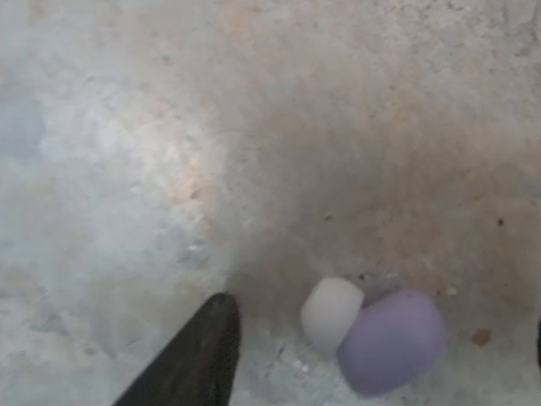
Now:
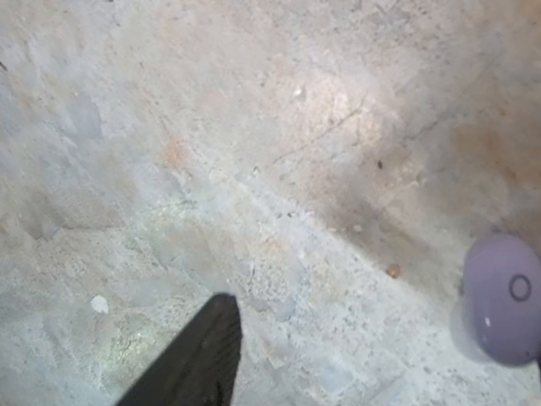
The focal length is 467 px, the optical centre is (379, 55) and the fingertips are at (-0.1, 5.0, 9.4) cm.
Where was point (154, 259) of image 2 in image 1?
[92, 344]
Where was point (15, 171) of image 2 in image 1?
out of view
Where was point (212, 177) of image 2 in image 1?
[250, 226]
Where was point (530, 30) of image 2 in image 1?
out of view
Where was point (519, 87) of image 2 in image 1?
out of view
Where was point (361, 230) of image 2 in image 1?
[454, 294]
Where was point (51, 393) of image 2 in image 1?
out of view
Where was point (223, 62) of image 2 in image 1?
[320, 81]
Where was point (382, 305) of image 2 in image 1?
[456, 376]
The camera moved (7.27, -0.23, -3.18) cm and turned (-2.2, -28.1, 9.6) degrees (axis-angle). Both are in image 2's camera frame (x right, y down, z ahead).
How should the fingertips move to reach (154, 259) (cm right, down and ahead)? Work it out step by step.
Same point in image 1: (92, 344)
Lens distortion: small
Corrected for the turn = (92, 344) rotated by (2.2, 28.1, -9.6) degrees = (394, 305)
Shift in x = 394 - 154 = 240 px
Pixels from centre = 394 - 379 = 15 px
Depth = (focal length · move right - pixels from centre · move ahead) / shift = (467 · 7.27 - 15 · (-3.18)) / 240 = (3395.09 - (-47.7)) / 240 = 3442.79 / 240 = 14.3 cm
Right of the camera ≈ -6.9 cm
Down from the camera ≈ 5.8 cm
From the fingertips = (right, down, depth) - fingertips = (-6.9, 5.8, 14.3) - (-0.1, 5.0, 9.4) = (-6.8, 0.8, 4.9) cm
Would closing now pinch that exact spot? no
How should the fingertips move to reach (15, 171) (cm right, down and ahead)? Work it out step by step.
Same point in image 1: out of view, so can't triangulate
Depth by eye ≈ 16.7 cm
Right of the camera ≈ -13.0 cm
Down from the camera ≈ 3.8 cm
From the fingertips = (right, down, depth) - fingertips = (-13.0, 3.8, 16.7) - (-0.1, 5.0, 9.4) = (-12.9, -1.2, 7.3) cm
Would closing now pinch that exact spot? no
